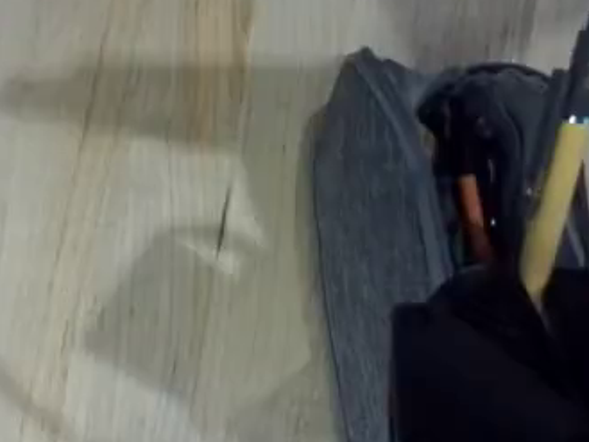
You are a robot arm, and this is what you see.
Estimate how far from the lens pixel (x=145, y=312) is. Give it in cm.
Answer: 31 cm from the camera.
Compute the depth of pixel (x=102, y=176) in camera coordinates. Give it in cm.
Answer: 31 cm.
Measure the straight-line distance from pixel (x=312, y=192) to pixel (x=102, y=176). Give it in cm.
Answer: About 9 cm apart.
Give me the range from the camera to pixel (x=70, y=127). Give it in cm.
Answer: Its depth is about 31 cm.
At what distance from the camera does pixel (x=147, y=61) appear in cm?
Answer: That's 31 cm.
